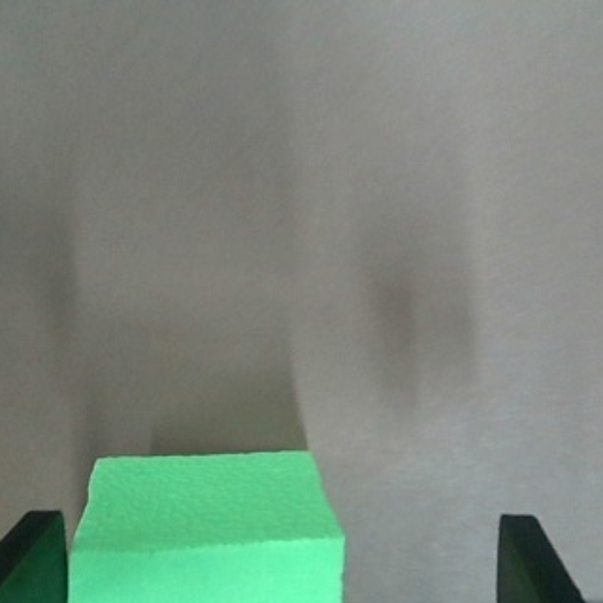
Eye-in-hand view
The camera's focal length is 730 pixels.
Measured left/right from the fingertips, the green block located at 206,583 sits 1.5 cm left.
